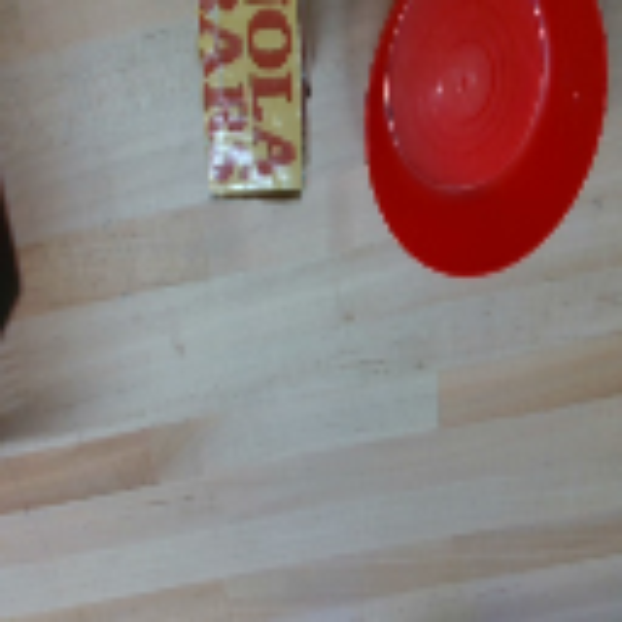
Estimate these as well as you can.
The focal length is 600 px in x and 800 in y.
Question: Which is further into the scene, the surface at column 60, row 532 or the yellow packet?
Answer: surface at column 60, row 532

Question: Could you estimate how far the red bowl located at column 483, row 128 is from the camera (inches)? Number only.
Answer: 13.1

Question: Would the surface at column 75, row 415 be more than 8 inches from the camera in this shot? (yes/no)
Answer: Yes

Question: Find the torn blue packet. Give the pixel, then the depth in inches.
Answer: No torn blue packet visible

